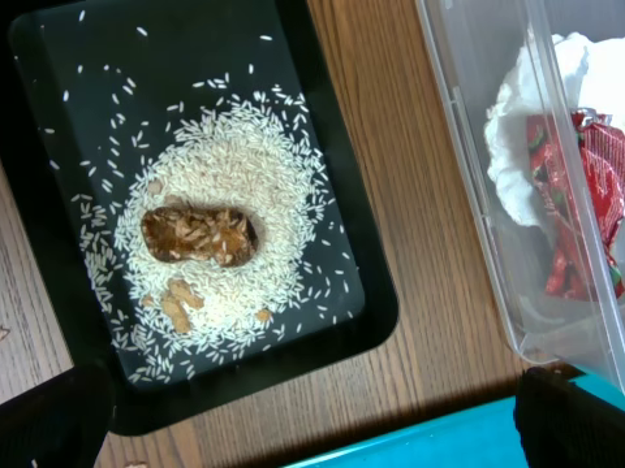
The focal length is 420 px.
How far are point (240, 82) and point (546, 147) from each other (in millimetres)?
197

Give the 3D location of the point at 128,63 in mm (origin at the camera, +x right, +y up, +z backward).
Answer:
(-117, 109, -268)

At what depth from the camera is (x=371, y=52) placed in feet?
0.975

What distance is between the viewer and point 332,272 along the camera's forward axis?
0.955 ft

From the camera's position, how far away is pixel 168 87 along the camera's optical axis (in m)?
0.272

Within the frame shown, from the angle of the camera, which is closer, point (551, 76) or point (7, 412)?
point (7, 412)

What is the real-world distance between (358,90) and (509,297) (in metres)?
0.187

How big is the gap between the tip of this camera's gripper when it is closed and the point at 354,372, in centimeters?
21.4

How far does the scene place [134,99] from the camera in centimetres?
26.9

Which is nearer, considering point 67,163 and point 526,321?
point 67,163

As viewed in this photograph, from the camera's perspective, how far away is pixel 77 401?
8.2 centimetres

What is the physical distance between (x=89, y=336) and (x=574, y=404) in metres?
0.251

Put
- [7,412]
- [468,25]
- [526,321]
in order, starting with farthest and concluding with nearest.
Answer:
1. [526,321]
2. [468,25]
3. [7,412]

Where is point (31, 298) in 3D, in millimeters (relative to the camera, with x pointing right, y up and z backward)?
(-174, -40, -262)

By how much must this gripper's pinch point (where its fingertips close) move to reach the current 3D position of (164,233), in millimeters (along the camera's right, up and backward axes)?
(-89, 34, -161)

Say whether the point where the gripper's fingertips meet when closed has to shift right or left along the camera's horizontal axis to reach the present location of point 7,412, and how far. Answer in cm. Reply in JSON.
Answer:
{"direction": "left", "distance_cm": 4.9}

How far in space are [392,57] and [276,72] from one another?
84mm

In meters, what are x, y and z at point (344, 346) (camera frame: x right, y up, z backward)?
(0.021, -0.075, -0.280)

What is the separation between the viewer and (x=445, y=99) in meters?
0.304

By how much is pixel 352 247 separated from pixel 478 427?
0.165m

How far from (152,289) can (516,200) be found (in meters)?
0.253

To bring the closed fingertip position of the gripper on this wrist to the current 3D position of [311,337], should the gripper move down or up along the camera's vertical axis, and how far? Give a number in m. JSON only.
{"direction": "down", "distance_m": 0.037}

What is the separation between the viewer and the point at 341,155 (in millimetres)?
270

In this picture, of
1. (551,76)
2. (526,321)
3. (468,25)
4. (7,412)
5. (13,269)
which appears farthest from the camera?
(526,321)

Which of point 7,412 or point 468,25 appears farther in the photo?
point 468,25

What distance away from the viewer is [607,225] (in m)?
0.267

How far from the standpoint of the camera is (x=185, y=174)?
0.273m
